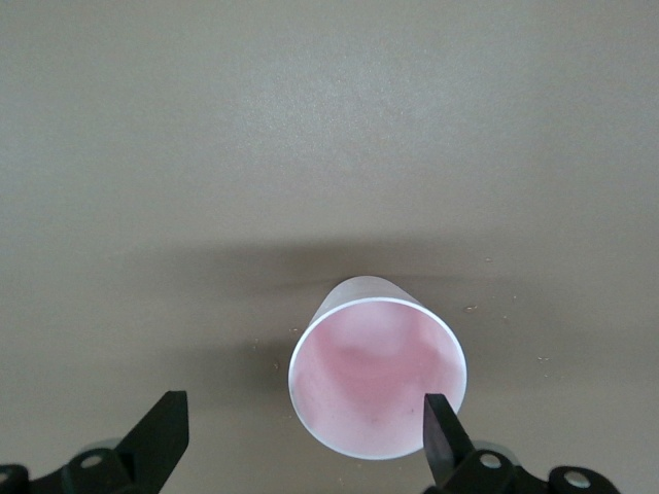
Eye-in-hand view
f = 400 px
the pink cup at pixel (x=374, y=350) left/right of gripper:
right
forward reach from the gripper tips to the pink cup at pixel (x=374, y=350):
3.5 in
